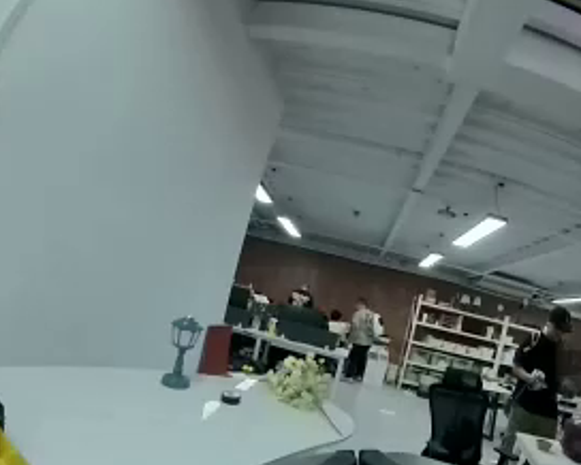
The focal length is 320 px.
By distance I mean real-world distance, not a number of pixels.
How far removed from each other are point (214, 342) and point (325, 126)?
82.95 inches

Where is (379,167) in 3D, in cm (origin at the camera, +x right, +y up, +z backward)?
(93.2, 72.0, -339.2)

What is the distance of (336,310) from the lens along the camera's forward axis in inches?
202.78

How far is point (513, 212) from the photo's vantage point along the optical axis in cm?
320.0

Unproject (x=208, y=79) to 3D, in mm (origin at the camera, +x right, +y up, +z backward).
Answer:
(-414, 755, -1577)

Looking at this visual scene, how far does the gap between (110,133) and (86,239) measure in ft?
1.202

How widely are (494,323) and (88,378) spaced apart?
215.26 inches

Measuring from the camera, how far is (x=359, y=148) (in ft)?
10.247

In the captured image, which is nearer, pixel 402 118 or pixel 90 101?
pixel 90 101

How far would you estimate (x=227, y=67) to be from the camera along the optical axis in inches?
67.18

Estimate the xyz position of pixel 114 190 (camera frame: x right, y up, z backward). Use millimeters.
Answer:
(-639, 164, -1148)

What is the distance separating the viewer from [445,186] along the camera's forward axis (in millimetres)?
3305

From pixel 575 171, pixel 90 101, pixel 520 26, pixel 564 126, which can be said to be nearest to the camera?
pixel 90 101

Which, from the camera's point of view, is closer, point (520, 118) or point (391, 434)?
point (520, 118)

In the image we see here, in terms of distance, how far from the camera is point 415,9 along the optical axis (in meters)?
1.490

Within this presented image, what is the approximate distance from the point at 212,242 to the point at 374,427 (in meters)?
2.843

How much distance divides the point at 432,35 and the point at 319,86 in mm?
1047

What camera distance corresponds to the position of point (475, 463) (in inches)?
66.35

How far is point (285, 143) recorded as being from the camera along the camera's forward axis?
3.529 metres

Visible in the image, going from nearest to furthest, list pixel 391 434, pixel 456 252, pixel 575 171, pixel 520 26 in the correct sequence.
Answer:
pixel 520 26 < pixel 575 171 < pixel 391 434 < pixel 456 252

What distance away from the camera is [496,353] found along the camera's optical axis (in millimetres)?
4315

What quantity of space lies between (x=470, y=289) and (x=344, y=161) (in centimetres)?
310.3
